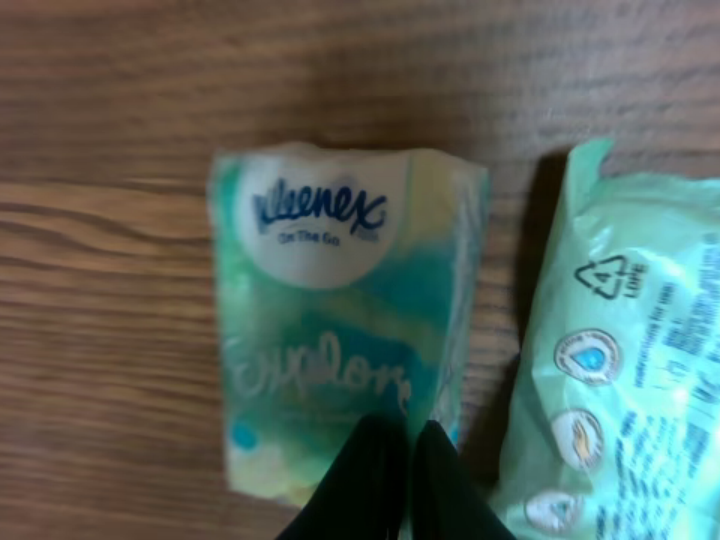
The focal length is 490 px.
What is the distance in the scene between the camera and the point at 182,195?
0.130m

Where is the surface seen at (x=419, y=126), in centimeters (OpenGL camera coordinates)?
(1.4, 3.4, -11.4)

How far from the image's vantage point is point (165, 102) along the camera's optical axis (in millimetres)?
126

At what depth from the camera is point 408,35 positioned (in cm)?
11.1

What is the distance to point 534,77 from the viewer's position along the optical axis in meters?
0.107

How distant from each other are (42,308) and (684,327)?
0.164 m

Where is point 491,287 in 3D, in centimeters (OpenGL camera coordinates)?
(3.3, -0.4, -11.9)

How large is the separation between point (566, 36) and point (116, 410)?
0.157 metres

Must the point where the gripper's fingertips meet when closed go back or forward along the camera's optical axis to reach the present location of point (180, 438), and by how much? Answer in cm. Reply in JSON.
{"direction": "forward", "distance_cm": 5.2}

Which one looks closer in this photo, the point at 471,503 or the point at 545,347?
the point at 471,503

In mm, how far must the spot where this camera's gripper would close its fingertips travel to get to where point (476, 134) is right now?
71

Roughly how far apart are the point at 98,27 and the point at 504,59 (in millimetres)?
100

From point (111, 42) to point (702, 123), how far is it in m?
0.141

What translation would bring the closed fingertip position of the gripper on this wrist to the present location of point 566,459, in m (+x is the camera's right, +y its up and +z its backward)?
(0.036, -0.005, -0.002)

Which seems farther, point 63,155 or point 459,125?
point 63,155

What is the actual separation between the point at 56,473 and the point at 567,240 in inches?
6.55

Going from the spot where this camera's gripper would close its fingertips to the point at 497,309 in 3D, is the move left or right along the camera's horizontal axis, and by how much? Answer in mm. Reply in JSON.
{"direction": "right", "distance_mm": 28}

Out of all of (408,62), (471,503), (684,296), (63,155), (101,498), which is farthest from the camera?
(101,498)

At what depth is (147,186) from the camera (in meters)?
0.132

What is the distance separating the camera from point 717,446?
3.64 inches

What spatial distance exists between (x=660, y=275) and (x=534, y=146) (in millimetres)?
40

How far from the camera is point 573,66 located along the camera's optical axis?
0.105 metres

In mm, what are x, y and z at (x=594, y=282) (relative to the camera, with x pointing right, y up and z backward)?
(46, -3, -93)

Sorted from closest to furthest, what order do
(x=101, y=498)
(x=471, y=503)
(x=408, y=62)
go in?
(x=471, y=503) < (x=408, y=62) < (x=101, y=498)

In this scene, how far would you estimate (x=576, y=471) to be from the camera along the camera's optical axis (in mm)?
97

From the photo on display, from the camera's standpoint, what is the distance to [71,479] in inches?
6.24

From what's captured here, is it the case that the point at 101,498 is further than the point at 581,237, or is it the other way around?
the point at 101,498
